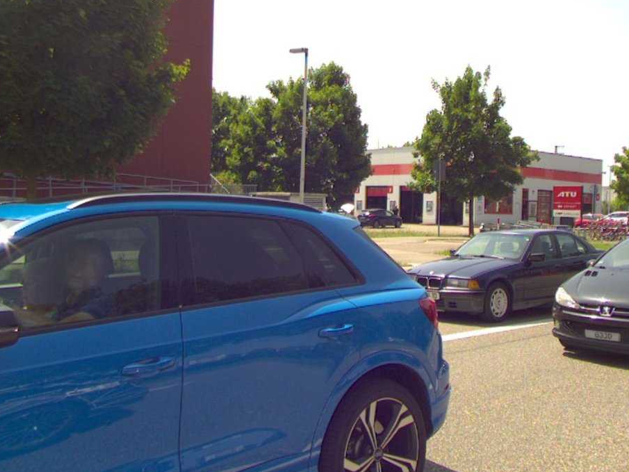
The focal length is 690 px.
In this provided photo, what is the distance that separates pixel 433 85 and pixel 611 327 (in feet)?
95.2

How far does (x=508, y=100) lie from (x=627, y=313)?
2924 cm

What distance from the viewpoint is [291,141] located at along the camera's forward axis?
122 ft

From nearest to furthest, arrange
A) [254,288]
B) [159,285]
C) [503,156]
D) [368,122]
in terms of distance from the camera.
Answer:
[254,288] < [159,285] < [503,156] < [368,122]

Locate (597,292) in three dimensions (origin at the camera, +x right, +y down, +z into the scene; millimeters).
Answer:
(3082, 588, 7670)

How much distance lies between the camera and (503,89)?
34.6 m

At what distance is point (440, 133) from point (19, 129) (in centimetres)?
2679

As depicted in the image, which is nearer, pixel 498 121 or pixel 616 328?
pixel 616 328

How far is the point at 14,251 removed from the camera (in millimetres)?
2386

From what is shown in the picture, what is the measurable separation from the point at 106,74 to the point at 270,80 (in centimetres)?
2776

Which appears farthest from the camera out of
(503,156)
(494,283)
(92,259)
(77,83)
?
(503,156)

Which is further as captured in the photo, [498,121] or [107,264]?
[498,121]

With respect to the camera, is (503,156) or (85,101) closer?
(85,101)

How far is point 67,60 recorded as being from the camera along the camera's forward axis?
12521mm

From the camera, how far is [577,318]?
7784 millimetres

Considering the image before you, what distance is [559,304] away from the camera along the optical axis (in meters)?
7.90

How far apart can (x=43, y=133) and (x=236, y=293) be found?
8.81m

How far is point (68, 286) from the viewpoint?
2851mm

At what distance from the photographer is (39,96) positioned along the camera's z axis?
37.0 feet

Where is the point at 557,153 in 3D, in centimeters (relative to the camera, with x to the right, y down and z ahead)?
(2361, -774, 6794)

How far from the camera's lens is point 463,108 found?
112ft

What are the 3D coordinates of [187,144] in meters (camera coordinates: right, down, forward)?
(-5.36, -3.71, 28.64)

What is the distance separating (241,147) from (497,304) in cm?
2859
